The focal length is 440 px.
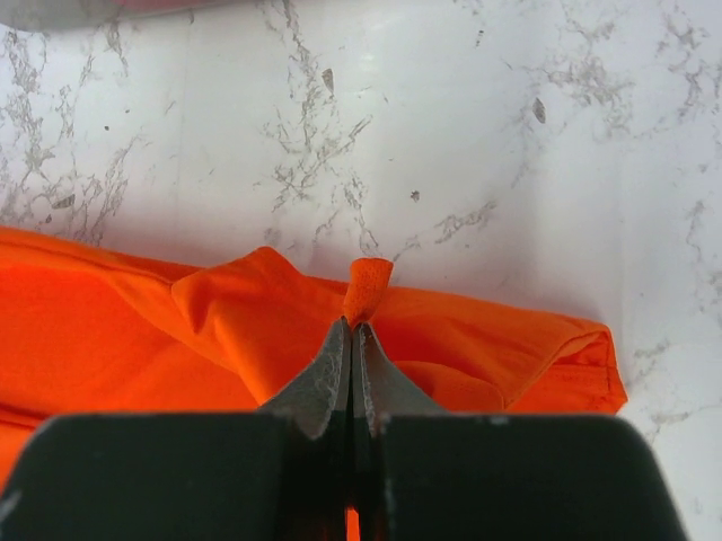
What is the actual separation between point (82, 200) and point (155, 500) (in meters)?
0.381

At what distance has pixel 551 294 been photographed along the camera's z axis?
9.22 inches

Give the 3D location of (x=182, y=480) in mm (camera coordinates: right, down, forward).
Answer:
(-12, 15, 31)

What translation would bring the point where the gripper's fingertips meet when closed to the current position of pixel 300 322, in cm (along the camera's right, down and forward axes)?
(-3.0, 0.7, 9.1)

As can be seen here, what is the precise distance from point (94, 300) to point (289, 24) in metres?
0.248

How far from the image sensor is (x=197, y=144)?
1.014 ft

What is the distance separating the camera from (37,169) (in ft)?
1.185

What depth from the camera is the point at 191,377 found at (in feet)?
1.000

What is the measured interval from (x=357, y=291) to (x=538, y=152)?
0.153m

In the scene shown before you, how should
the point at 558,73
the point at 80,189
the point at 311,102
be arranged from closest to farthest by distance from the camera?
the point at 558,73 → the point at 311,102 → the point at 80,189

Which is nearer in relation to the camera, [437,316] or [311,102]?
[437,316]

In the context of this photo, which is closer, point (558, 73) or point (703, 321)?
point (703, 321)

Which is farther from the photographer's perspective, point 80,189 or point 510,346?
point 80,189

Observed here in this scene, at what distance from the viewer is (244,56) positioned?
0.298 meters

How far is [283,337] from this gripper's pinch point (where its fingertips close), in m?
0.089

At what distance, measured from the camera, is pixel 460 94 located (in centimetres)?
25.1

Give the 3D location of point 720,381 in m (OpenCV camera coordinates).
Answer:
(0.174, 0.053, 0.210)

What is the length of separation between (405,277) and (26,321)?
0.319 metres

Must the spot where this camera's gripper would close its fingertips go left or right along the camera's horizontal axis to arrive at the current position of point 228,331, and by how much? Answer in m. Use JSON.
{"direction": "left", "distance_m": 0.066}

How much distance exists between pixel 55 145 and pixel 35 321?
0.474 feet

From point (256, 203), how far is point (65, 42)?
22.7 centimetres

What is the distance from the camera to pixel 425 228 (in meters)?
0.256

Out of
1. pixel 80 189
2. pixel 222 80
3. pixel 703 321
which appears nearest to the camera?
pixel 703 321

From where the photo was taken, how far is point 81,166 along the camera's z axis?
0.345 m

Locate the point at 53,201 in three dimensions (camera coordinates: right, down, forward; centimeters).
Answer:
(-24.8, -5.7, 35.5)

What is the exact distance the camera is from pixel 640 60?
0.728ft

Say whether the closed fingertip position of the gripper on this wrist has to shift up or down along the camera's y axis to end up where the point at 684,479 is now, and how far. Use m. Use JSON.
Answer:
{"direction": "down", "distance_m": 0.081}
